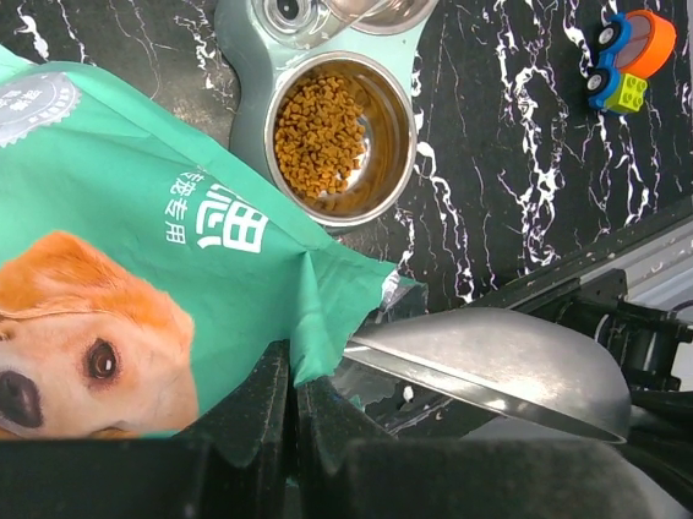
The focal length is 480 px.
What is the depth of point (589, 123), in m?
0.537
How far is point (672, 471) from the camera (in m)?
0.200
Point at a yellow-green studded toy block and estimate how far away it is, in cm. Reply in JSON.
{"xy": [627, 100], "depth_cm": 50.0}
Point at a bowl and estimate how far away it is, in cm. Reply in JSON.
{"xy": [376, 184], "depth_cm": 42.3}
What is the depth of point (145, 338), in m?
0.159
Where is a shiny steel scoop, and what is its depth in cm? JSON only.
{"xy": [512, 364], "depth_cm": 18.3}
